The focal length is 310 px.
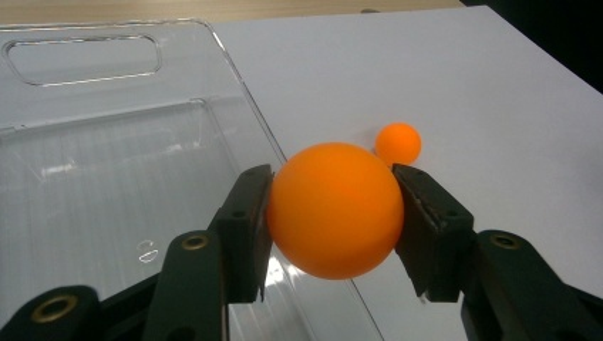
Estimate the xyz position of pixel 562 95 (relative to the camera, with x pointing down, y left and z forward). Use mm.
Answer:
(-108, -377, 443)

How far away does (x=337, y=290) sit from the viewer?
0.14m

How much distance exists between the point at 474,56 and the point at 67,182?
1.667 feet

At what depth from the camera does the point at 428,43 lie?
1.441 feet

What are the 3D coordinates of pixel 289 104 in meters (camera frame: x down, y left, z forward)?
(-0.065, 0.012, 0.303)

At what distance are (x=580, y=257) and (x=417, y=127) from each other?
188 millimetres

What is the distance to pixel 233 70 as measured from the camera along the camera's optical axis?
0.647 ft

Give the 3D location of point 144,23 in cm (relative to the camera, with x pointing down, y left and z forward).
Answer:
(-9.7, 10.4, 20.1)

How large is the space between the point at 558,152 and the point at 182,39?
1.383 feet

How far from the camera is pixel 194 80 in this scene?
267 mm

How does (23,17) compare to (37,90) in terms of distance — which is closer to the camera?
(37,90)

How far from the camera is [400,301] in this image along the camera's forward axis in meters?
0.22

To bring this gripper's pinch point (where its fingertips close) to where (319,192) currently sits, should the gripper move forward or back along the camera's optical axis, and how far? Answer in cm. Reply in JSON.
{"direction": "back", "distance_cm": 4.3}

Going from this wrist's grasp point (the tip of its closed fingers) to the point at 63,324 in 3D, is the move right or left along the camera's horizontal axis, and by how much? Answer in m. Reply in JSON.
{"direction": "left", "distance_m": 0.049}

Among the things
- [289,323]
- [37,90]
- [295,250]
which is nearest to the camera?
[295,250]

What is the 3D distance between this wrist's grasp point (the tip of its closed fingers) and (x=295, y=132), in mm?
175

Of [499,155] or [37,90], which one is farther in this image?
[499,155]

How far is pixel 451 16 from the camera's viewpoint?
50.9 centimetres

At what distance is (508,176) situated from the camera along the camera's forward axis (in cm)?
31.9

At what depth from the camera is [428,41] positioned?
0.44 meters

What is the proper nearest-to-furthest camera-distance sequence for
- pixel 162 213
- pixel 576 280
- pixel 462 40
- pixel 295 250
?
pixel 295 250 → pixel 162 213 → pixel 576 280 → pixel 462 40

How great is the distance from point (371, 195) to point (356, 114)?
0.852 ft

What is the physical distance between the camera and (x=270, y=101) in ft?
0.98

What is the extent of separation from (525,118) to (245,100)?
37.6 centimetres

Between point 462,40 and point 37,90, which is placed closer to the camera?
point 37,90

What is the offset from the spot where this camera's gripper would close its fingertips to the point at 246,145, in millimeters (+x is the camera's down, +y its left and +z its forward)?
(-25, 48, 105)

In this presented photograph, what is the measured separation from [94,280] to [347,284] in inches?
5.91
